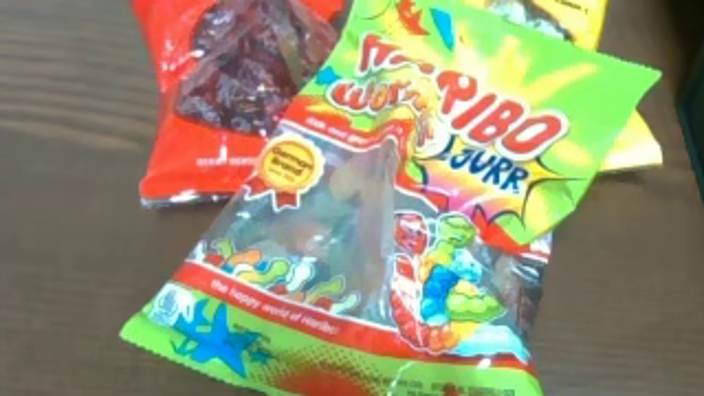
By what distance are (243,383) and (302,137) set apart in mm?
95

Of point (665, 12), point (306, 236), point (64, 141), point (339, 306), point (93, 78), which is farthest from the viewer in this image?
point (665, 12)

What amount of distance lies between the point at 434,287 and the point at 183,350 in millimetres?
86

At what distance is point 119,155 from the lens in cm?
31.8

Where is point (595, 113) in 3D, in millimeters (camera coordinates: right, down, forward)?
(87, -30, 250)

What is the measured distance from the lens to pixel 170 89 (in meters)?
0.31

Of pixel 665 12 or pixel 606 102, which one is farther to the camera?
pixel 665 12

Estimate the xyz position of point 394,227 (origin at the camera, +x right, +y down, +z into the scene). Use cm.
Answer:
(1.6, 1.1, 25.2)

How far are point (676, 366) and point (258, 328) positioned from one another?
0.15 meters

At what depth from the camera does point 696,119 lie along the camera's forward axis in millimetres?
335

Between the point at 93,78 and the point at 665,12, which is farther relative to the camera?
the point at 665,12

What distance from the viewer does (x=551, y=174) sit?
0.823ft

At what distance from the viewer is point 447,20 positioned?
302 mm

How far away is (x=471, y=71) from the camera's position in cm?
29.5

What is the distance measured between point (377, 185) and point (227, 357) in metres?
0.08

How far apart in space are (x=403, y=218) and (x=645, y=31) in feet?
0.79

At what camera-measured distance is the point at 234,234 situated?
0.858 ft

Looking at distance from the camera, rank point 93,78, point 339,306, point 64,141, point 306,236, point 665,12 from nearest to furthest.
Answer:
point 339,306, point 306,236, point 64,141, point 93,78, point 665,12

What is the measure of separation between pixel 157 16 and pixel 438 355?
19.3 cm

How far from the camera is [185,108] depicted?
29.0cm

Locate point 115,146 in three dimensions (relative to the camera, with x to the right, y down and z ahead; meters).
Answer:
(-0.099, -0.021, 0.322)

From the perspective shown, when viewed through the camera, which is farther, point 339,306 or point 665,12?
point 665,12

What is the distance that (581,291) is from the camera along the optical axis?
0.897 ft
